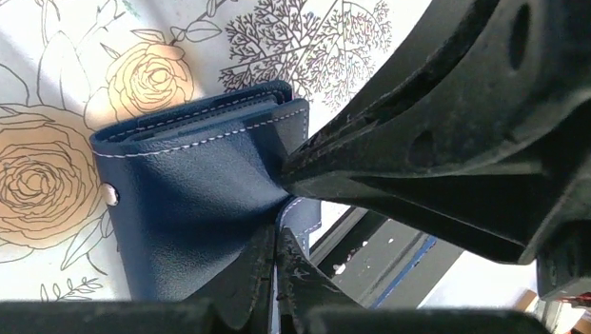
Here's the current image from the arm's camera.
**Question:** Report the point-to-point distance between the spot at (76, 265) and the spot at (77, 240). I need it in inches.
**Answer:** 0.4 inches.

**Question:** please estimate depth for the spot at (69, 41)
[A] 6.1 inches
[B] 4.0 inches
**Answer:** [B] 4.0 inches

**Question:** Need depth of the spot at (287, 104) from the camera.
[A] 5.6 inches
[B] 3.6 inches
[C] 2.3 inches
[D] 1.5 inches
**Answer:** [A] 5.6 inches

**Question:** Verify: the spot at (77, 240) has smaller depth from the camera than the spot at (537, 224).
[A] No
[B] Yes
**Answer:** [A] No

